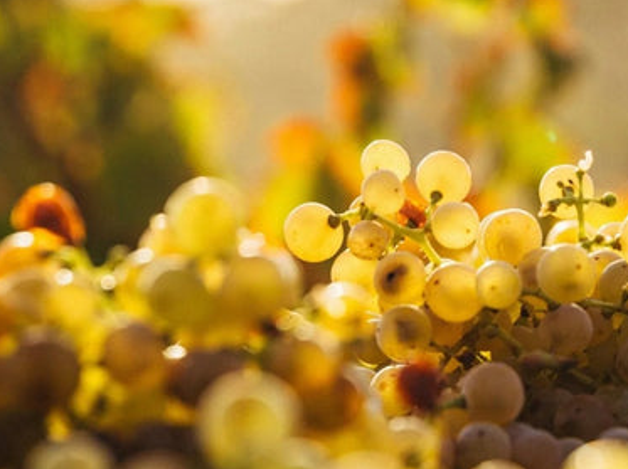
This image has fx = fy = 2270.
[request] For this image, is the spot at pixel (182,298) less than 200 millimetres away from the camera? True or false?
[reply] False.
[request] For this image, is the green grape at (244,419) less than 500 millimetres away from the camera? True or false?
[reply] True.
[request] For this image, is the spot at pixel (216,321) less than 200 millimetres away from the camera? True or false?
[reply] False.
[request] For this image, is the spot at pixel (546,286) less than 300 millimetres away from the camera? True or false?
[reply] False.
